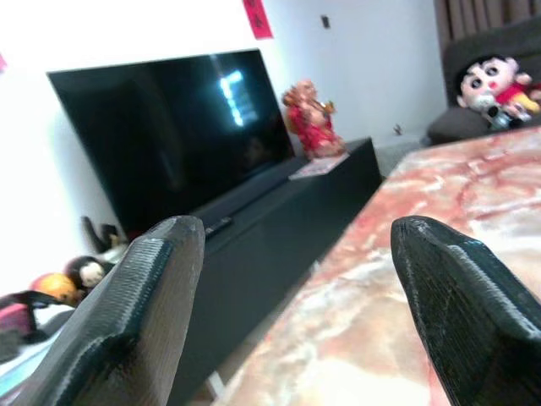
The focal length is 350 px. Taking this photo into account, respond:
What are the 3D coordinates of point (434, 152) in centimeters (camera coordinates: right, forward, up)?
(33.7, 72.0, 10.1)

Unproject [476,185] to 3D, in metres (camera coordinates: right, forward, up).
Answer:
(0.287, 0.489, 0.022)

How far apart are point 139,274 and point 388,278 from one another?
1.073ft

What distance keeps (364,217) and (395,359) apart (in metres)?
0.287

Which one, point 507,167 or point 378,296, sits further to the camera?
point 507,167

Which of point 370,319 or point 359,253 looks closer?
point 370,319

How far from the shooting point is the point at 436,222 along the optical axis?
0.085 metres

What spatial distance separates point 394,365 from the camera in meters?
0.247

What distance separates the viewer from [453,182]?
532 millimetres

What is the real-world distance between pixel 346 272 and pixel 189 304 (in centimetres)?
32.5

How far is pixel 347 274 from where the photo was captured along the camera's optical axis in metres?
0.385

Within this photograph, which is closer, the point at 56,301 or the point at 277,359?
the point at 277,359

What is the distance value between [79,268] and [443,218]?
1.059m

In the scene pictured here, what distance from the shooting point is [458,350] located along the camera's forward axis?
0.070 metres

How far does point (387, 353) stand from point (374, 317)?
4.4 centimetres

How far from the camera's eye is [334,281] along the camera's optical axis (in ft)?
1.252

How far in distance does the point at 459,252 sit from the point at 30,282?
1.277 metres

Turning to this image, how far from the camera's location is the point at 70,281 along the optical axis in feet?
3.463

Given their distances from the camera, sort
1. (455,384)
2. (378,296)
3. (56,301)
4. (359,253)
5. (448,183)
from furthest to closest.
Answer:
(56,301), (448,183), (359,253), (378,296), (455,384)

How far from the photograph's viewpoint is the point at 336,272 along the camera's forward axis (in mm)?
397

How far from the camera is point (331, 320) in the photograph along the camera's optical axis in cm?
32.0

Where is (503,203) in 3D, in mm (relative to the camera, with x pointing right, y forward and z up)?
(275, 414, -3)

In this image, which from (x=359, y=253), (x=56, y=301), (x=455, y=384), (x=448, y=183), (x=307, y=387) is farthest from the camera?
(x=56, y=301)
